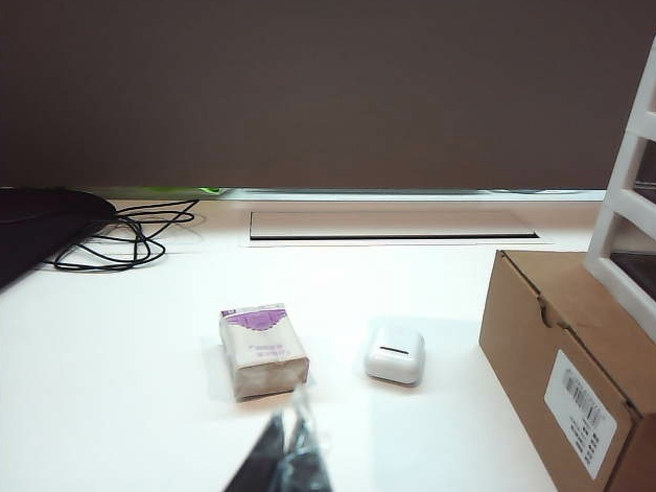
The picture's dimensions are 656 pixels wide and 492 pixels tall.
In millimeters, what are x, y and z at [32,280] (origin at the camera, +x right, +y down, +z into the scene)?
(-282, 33, 460)

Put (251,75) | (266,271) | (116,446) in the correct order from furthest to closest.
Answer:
(251,75)
(266,271)
(116,446)

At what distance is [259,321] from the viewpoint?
368 mm

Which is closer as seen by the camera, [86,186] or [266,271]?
[266,271]

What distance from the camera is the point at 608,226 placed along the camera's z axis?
31.6 cm

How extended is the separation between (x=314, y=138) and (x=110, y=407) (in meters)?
0.426

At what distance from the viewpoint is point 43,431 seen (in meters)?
0.300

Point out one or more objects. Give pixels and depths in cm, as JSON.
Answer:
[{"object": "purple label", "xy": [257, 320], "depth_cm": 36.9}, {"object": "small white oval case", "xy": [395, 354], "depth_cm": 34.7}]

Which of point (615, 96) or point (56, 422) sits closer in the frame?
point (56, 422)

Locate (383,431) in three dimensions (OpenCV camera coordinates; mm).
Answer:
(37, 122, 311)

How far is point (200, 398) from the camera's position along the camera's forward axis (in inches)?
13.07

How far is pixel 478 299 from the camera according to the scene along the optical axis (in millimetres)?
466

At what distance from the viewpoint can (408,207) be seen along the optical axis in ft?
2.251

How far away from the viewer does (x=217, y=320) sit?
0.415 metres

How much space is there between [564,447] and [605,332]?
0.069 meters

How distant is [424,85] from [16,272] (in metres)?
0.505

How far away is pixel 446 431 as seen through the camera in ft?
1.026

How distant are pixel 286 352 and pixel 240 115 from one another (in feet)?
1.243
